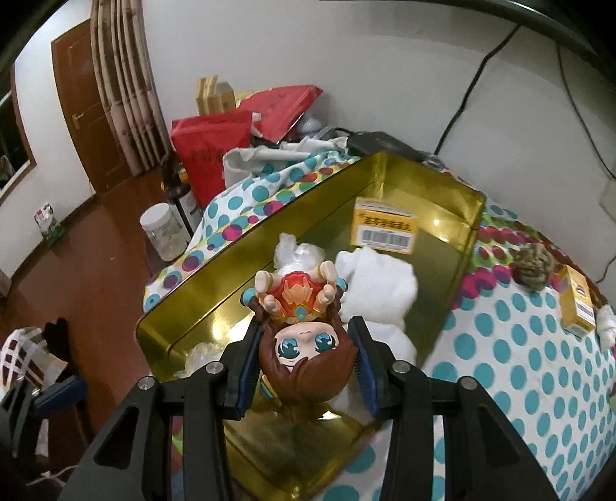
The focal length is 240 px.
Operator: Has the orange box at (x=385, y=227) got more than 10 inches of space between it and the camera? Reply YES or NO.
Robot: NO
